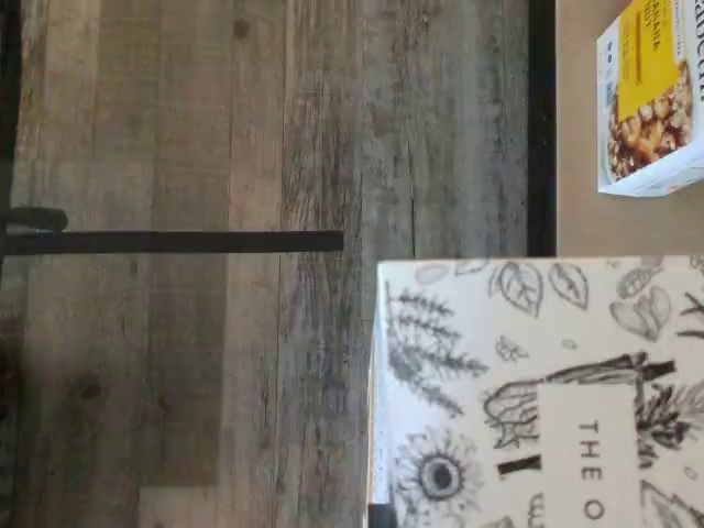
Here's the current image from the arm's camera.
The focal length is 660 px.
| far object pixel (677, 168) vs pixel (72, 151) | Pixel (72, 151) |
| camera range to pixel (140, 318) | 57 cm |
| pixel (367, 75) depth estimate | 61 cm |
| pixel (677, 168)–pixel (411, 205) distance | 22 cm |
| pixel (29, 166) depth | 58 cm |
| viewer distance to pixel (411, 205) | 60 cm |
